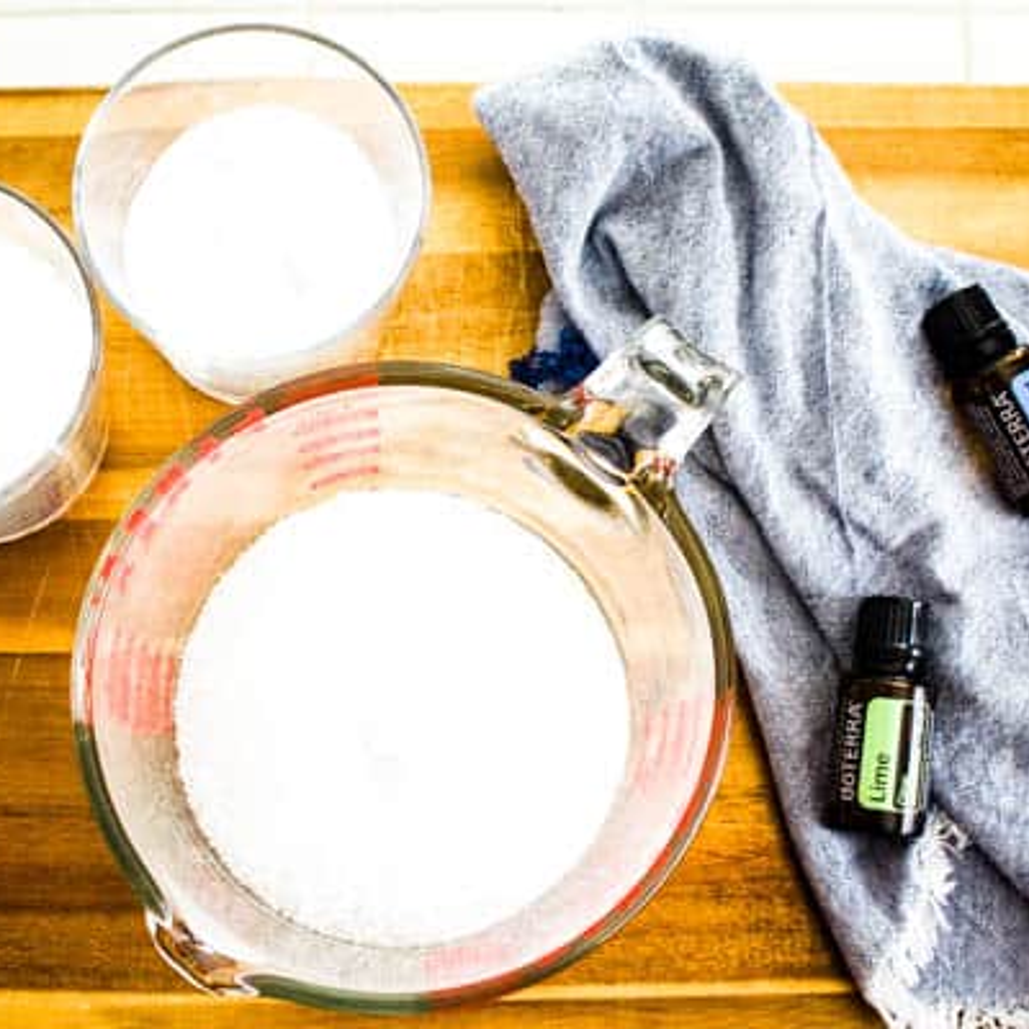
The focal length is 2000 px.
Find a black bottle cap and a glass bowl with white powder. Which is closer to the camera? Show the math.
Black bottle cap: at (968, 333), depth ≈ 59.4 cm
Glass bowl with white powder: at (407, 680), depth ≈ 52.0 cm
Comparison: 52.0 < 59.4
Closer to the camera: glass bowl with white powder
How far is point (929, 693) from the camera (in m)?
0.597
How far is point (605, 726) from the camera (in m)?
0.535
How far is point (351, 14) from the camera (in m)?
0.774
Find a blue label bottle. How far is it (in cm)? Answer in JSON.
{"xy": [1012, 402], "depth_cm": 59.0}
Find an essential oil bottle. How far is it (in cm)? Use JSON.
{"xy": [883, 724], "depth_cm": 57.6}
